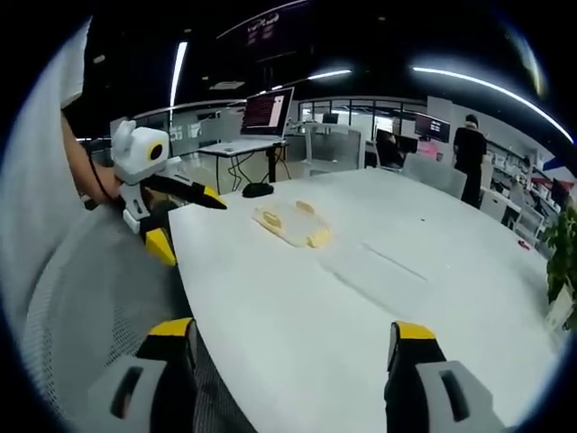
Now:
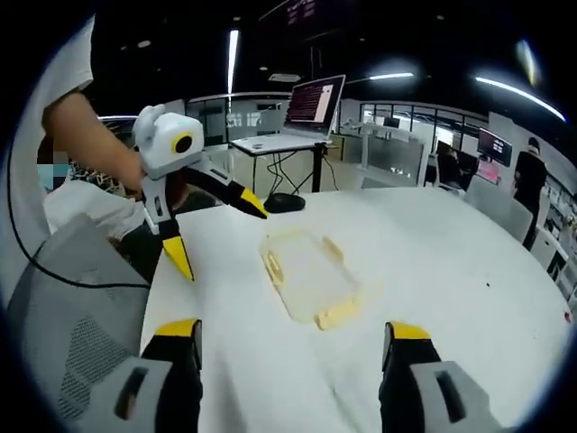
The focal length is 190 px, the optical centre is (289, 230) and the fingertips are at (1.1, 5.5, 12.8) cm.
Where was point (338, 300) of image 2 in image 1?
[318, 232]
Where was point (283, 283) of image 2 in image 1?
[281, 228]
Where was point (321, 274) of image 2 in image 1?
[302, 222]
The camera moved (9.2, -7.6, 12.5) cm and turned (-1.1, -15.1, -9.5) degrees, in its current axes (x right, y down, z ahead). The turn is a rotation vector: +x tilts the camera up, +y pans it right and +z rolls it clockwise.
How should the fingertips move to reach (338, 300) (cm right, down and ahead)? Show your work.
Same point in image 1: (318, 232)
Lens distortion: too large to triangulate
Depth ≈ 23.3 cm
Right of the camera ≈ 6.5 cm
Down from the camera ≈ 9.2 cm
From the fingertips = (right, down, depth) - fingertips = (6.5, 9.2, 23.3) - (1.1, 5.5, 12.8) = (5.4, 3.7, 10.5) cm
Would the fingertips close on that exact spot? no
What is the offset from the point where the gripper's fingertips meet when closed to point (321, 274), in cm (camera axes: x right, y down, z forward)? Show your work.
Same point in image 1: (302, 222)
Lens distortion: small
Without the rotation = (302, 222) rotated by (1.1, 15.1, 9.5) degrees = (356, 224)
Disparity in y = 224 - 274 = -50 px
Pixels from centre = 224 - 230 = -6 px
Depth = (focal length * move down - pixels from centre * move ahead) / disparity = (190 * (-7.6) - (-6) * 12.5) / (-50) = (-1444 - (-75)) / (-50) = -1369 / (-50) = 27.4 cm
Right of the camera ≈ 4.7 cm
Down from the camera ≈ 6.5 cm
From the fingertips = (right, down, depth) - fingertips = (4.7, 6.5, 27.4) - (1.1, 5.5, 12.8) = (3.6, 1.0, 14.6) cm
Would the fingertips close on that exact spot? no
